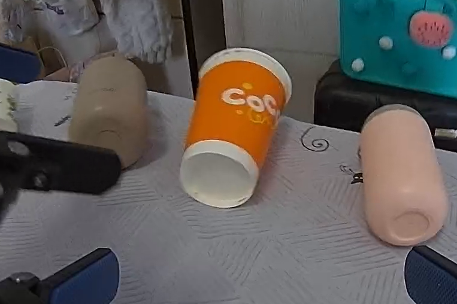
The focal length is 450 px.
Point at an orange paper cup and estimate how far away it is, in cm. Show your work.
Pixel: (243, 94)
Endpoints: (193, 112), (270, 142)
Span in the image = √((270 - 193)² + (142 - 112)²) = 83 px
True span ≈ 6.8 cm
Depth = focal length · true span / span in the image = 450 · 6.8 / 83 = 36.9 cm
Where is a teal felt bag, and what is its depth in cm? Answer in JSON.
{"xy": [416, 32], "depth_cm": 73.7}
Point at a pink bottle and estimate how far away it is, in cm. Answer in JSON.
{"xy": [406, 199], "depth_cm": 28.5}
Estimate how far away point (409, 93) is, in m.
0.846
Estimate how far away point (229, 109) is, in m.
0.352
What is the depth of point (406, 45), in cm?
79.0
